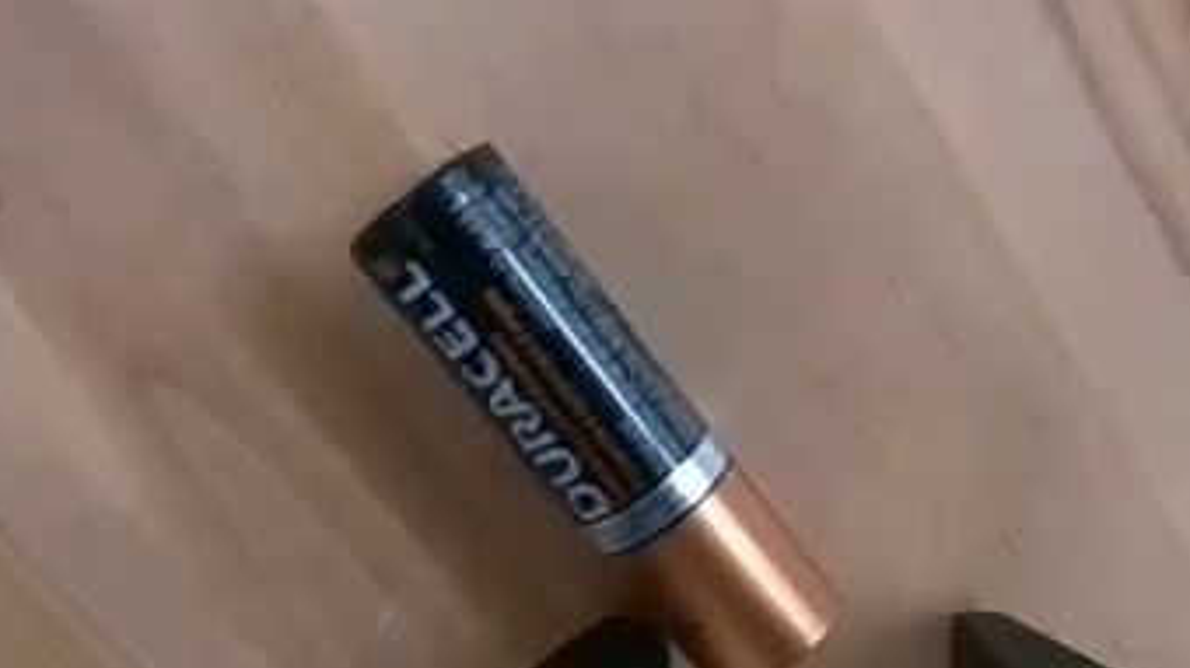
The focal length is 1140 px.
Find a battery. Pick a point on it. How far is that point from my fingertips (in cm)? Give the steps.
Where the fingertips would meet: at (822, 653), depth ~ 10.9 cm
Battery: at (586, 442), depth ~ 8.9 cm
Ahead = object depth - fingertip depth = 8.9 - 10.9 = -2.0 cm
Right of the fingertips ~ -2.0 cm
Down from the fingertips ~ -2.0 cm
Distance = sqrt(ahead**2 + right**2 + down**2) = sqrt((-2.0)**2 + (-2.0)**2 + (-2.0)**2) = 3.5 cm
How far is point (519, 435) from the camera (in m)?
0.09
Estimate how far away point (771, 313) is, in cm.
10.0
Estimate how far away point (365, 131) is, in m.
0.09
